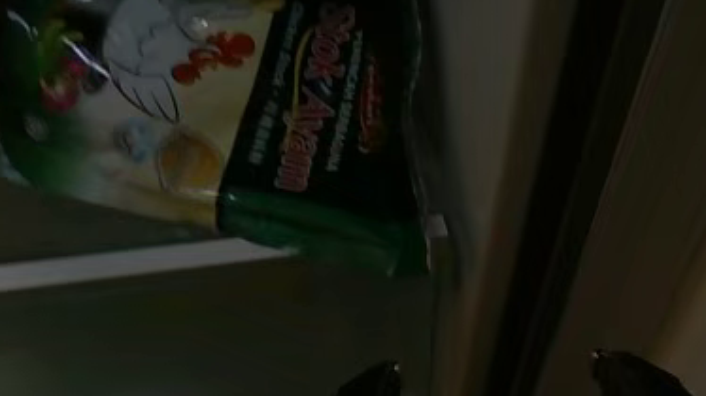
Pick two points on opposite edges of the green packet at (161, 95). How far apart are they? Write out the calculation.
Physical span ≈ 16.7 cm
Edge pixels: (0, 100), (411, 89)
Apparent span = √((411 - 0)² + (100 - 89)²) = 411 px
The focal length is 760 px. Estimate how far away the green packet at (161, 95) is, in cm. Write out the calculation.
Depth = focal length · physical span / apparent span = 760 · 16.7 / 411 = 30.9 cm
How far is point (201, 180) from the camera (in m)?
0.303
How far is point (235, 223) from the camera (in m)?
0.305
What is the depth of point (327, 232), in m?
0.311
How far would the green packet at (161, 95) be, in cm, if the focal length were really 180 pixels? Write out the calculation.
Depth = focal length · physical span / apparent span = 180 · 16.7 / 411 = 7.3 cm
